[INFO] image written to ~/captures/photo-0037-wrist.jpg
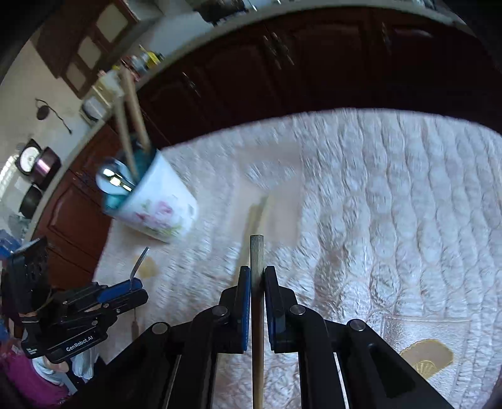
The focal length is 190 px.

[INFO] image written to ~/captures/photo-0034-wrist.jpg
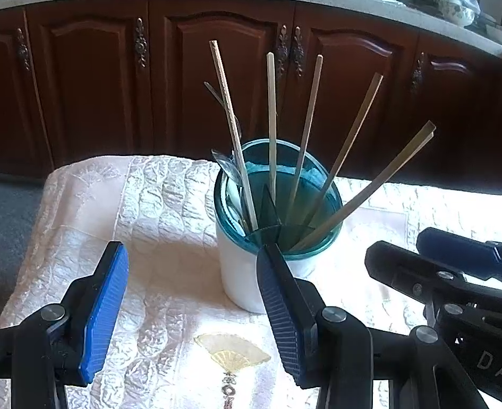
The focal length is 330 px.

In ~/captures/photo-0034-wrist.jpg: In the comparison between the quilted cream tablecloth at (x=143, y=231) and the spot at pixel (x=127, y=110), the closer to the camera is the quilted cream tablecloth at (x=143, y=231).
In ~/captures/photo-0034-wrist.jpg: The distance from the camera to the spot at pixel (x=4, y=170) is 1051 mm.
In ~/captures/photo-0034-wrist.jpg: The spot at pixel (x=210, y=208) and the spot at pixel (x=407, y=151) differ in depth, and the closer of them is the spot at pixel (x=407, y=151).
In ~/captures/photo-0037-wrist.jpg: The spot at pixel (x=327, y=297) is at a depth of 158 mm.
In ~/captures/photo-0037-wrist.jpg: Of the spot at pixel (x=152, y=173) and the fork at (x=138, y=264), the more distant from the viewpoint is the fork at (x=138, y=264).
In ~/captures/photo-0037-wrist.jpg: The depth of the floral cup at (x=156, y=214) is 229 mm.
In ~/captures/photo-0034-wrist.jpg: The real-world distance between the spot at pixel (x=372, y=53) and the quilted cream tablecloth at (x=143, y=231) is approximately 830 mm.
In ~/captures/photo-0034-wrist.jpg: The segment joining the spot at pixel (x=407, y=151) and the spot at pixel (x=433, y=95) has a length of 902 mm.
